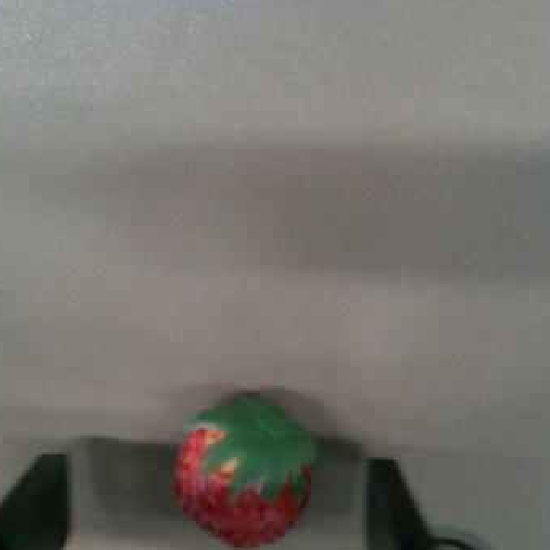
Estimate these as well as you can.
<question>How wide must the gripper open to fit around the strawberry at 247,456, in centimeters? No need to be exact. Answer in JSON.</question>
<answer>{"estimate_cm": 3}</answer>
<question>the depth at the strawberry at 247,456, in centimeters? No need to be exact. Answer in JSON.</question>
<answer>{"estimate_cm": 14}</answer>
